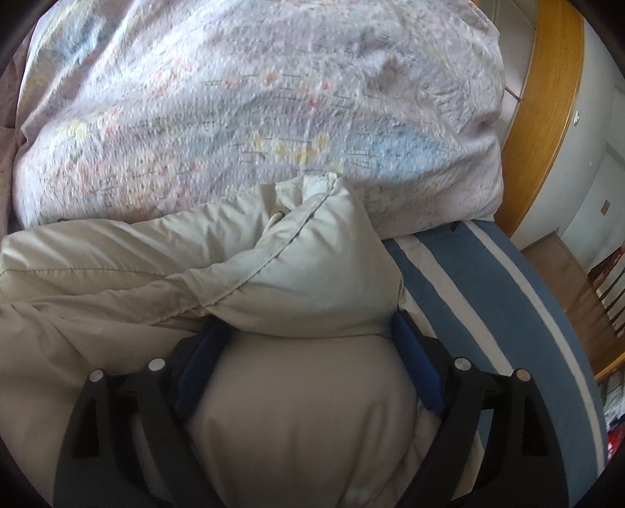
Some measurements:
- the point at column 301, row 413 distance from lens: 73 mm
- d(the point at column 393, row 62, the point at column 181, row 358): 185 mm
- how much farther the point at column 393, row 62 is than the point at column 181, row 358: 33 mm
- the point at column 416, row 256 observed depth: 205 mm
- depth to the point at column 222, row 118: 96 mm
